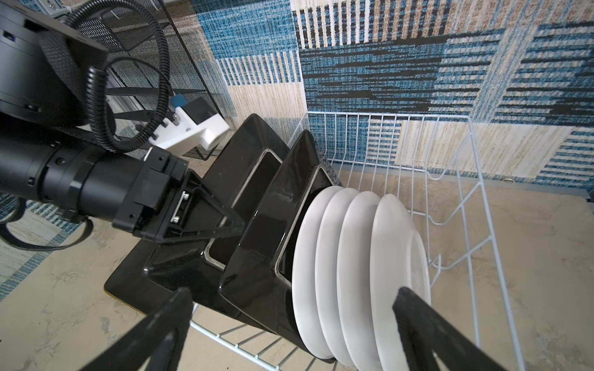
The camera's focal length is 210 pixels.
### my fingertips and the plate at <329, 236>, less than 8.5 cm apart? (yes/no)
No

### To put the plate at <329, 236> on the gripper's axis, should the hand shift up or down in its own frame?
Down

